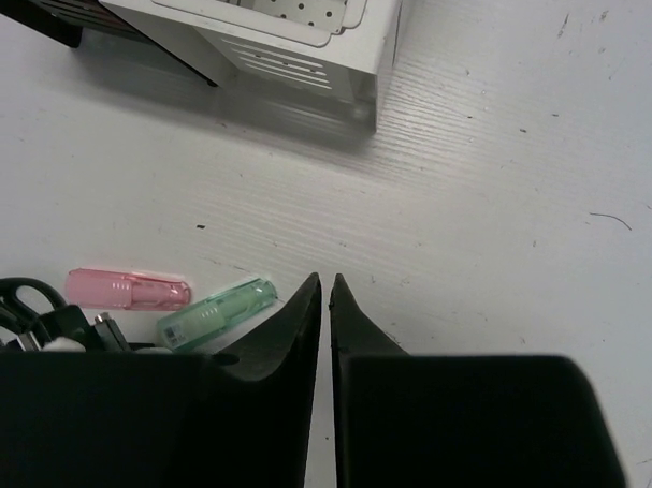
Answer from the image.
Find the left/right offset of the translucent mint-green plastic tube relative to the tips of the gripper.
9.9 centimetres to the left
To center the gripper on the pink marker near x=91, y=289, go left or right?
left
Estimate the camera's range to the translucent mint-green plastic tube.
about 28.4 centimetres
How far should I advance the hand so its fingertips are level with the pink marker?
about 7.0 centimetres
